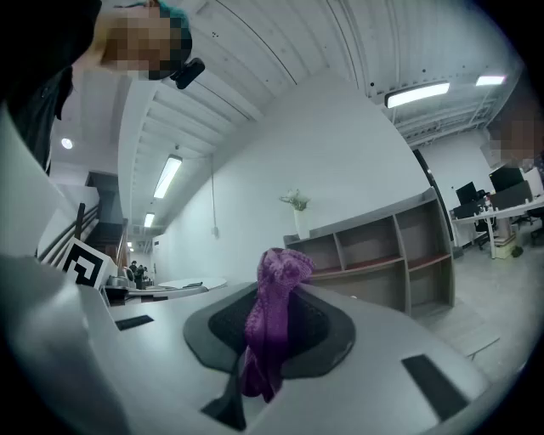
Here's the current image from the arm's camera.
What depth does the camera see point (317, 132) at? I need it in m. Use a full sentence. From where the picture was taken, point (317, 132) is about 0.881m away.
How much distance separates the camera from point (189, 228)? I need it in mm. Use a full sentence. The range from the camera to point (189, 228) is 1998mm.
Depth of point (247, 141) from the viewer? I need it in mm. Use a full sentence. The estimated depth of point (247, 141) from the camera is 1352mm.
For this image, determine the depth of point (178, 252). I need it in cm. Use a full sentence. Seen from the camera, point (178, 252) lies at a depth of 229.0cm.
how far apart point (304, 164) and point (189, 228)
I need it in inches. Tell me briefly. Straight-line distance, point (304, 164) to point (189, 228): 82.2in.
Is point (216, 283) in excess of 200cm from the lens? no
